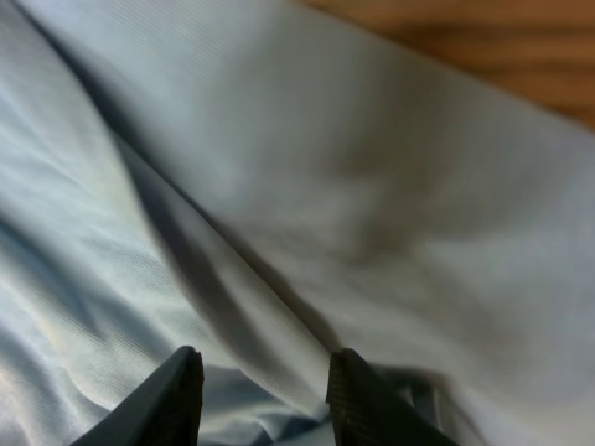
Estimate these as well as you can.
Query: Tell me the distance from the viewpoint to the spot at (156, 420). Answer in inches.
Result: It's about 2.4 inches away.
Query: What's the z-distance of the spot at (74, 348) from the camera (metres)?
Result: It's about 0.136 metres away.
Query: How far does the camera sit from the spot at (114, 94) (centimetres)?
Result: I'd say 10.7 centimetres.
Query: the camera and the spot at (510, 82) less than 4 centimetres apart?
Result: No.
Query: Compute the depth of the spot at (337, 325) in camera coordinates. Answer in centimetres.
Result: Estimated at 13.0 centimetres.
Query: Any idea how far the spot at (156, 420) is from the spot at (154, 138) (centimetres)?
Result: Roughly 7.7 centimetres.
